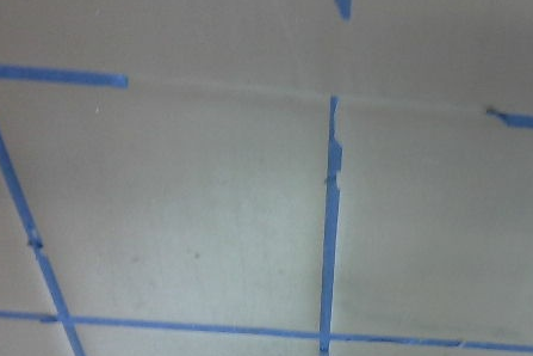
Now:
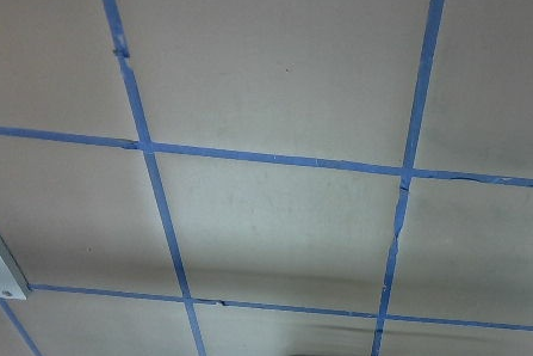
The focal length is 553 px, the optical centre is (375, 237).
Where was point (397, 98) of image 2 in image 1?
[307, 277]
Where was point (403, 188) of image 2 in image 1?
[323, 349]
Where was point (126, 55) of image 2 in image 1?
[41, 246]
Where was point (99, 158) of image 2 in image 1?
[19, 329]
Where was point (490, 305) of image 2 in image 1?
out of view
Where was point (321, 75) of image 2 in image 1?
[231, 260]
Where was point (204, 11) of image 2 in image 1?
[113, 210]
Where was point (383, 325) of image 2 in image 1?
out of view
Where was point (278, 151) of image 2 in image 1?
[196, 321]
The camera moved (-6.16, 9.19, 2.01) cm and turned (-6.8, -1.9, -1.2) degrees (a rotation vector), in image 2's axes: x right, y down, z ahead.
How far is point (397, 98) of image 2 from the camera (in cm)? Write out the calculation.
Match in image 1: (307, 277)
Lens distortion: small
With the camera's turn undone = (307, 277) rotated by (6.8, 1.9, 1.2) degrees = (326, 210)
Shift in y = 210 - 98 = 112 px
Pixels from centre = 210 - 237 = -27 px
Depth = (focal length × move down - pixels from centre × move ahead) / shift = (553 × 9.19 - (-27) × 2.01) / 112 = (5082.07 - (-54.27)) / 112 = 5136.34 / 112 = 45.9 cm
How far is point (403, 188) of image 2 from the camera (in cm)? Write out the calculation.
Match in image 1: (323, 349)
Lens distortion: small
With the camera's turn undone = (323, 349) rotated by (6.8, 1.9, 1.2) degrees = (341, 281)
Shift in y = 281 - 188 = 93 px
Pixels from centre = 281 - 237 = 44 px
Depth = (focal length × move down - pixels from centre × move ahead) / shift = (553 × 9.19 - 44 × 2.01) / 93 = (5082.07 - 88.44) / 93 = 4993.63 / 93 = 53.7 cm
